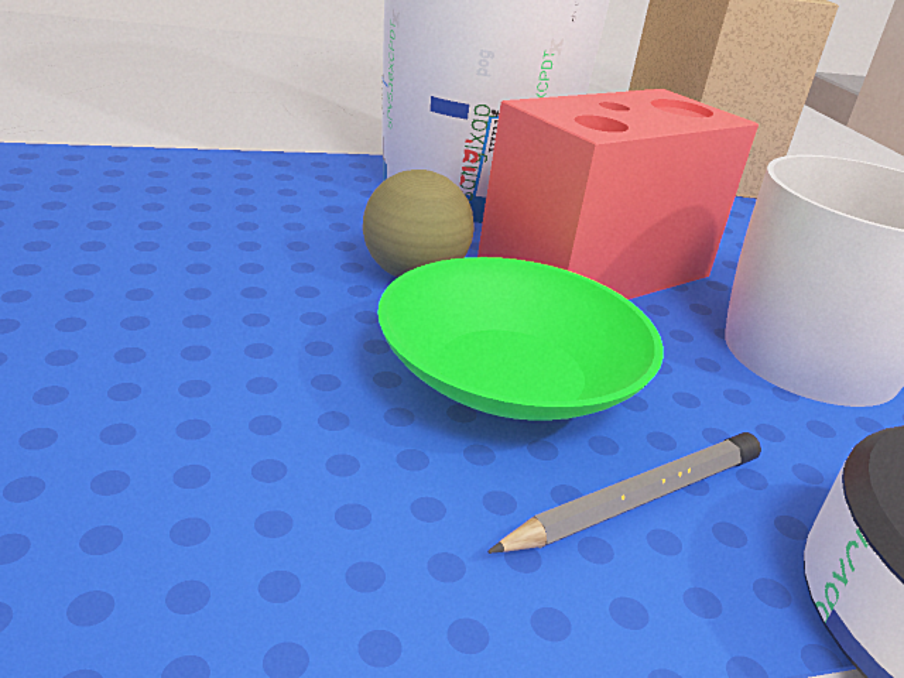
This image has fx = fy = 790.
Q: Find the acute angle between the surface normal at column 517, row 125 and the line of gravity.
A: ~90 deg.
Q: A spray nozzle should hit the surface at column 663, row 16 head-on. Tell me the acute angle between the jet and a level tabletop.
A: ~0 deg.
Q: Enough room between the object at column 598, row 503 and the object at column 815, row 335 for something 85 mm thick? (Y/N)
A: N.
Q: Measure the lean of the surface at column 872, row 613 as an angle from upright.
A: ~0 deg.
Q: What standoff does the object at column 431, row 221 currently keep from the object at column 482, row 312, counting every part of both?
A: ~12 mm.
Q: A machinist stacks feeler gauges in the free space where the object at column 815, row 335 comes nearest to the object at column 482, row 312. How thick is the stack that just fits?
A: ~44 mm.
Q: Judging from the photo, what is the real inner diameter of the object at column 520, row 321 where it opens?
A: ~83 mm.
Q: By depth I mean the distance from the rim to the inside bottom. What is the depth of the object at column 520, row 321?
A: ~18 mm.
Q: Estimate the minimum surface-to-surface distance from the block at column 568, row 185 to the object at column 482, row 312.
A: ~6 mm.
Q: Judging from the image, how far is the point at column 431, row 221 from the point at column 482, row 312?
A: ~38 mm.
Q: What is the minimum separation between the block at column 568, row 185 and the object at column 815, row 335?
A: ~26 mm.
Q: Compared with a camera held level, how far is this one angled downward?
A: ~31 deg.
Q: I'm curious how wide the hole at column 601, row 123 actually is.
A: ~20 mm.
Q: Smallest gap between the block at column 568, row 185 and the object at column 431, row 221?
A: ~10 mm.
